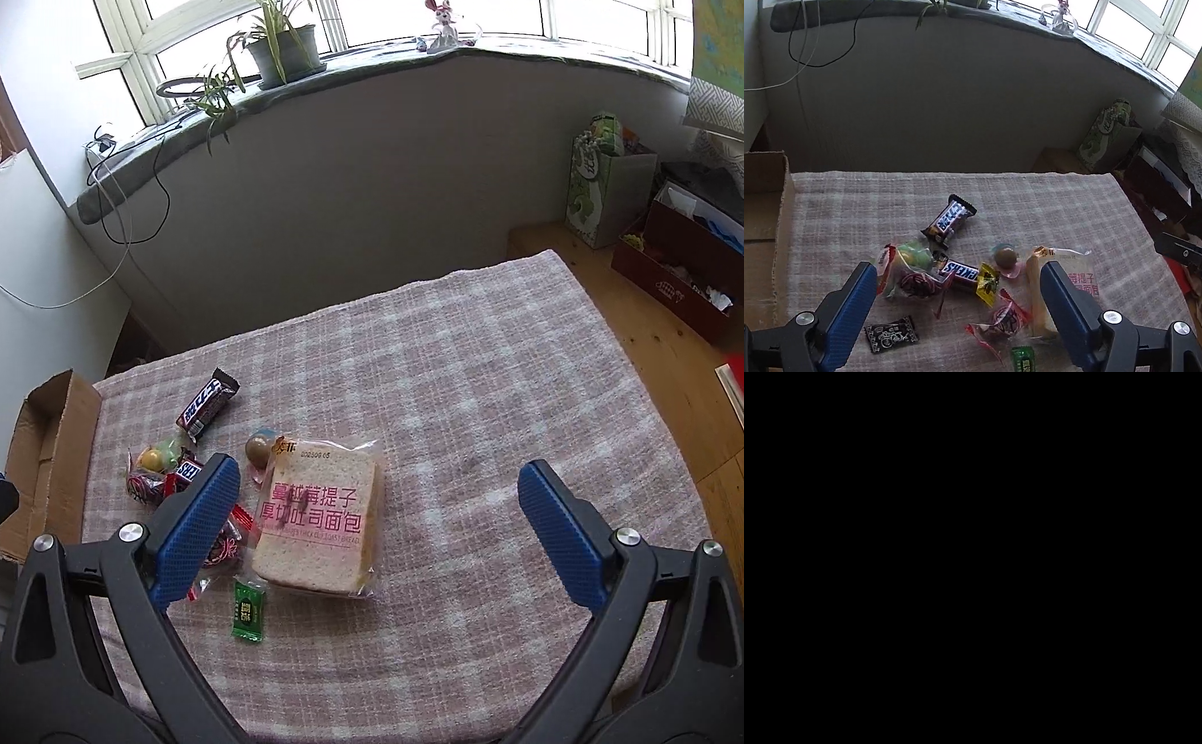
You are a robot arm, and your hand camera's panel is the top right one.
Query: Which of point [859, 35] and point [857, 358] is at the greater distance from the camera?
A: point [857, 358]
B: point [859, 35]
Result: B
Query: What distance is there between point [909, 17] and point [1065, 112]?
A: 346 millimeters
B: 111 millimeters
C: 611 millimeters
D: 196 millimeters
Result: C
Query: Depth of point [961, 23] from the viewer?
A: 1190 millimeters
B: 564 millimeters
C: 2511 millimeters
D: 5297 millimeters
Result: B
Query: Estimate the distance that separates point [961, 23] and point [798, 170].
A: 1455 millimeters
B: 3135 millimeters
C: 313 millimeters
D: 675 millimeters
Result: D
Query: Tell me if point [996, 35] is farther away than point [1065, 112].
A: Yes
B: No
Result: B
Query: Is point [909, 17] further back in the scene than point [798, 170]?
A: No
B: Yes
Result: A
